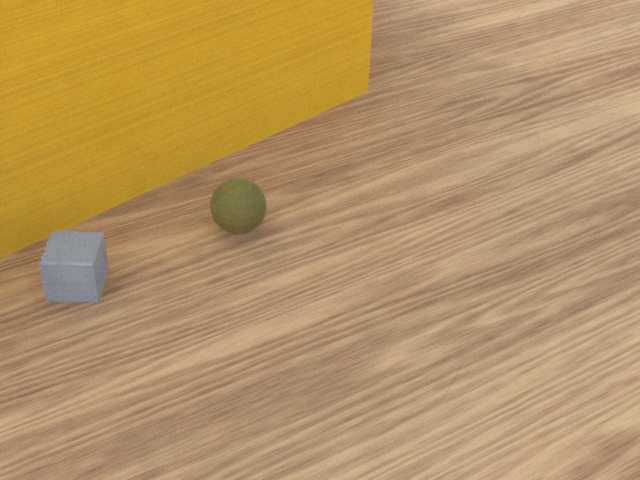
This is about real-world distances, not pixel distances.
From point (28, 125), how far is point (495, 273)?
1.061 feet

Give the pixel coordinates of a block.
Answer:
(74, 267)

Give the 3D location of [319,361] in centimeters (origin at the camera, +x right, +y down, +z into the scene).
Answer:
(0.0, 7.3, 56.4)

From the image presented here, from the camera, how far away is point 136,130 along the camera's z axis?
667 mm

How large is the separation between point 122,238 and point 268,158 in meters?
0.14

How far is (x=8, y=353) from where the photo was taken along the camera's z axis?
0.56 meters

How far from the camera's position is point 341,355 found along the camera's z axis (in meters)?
0.57

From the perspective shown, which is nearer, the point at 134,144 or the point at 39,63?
the point at 39,63

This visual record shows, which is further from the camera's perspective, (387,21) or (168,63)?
(387,21)

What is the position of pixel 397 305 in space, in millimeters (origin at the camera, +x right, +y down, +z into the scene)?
(50, 42, 606)

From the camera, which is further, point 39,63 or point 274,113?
point 274,113

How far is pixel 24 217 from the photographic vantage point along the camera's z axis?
2.079ft

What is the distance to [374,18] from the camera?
95.5 cm

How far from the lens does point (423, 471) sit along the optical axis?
0.50 metres

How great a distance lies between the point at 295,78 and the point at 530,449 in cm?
37.3

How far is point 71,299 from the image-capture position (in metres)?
0.60

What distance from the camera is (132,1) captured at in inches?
24.15

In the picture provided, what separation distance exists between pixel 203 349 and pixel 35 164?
0.17 metres
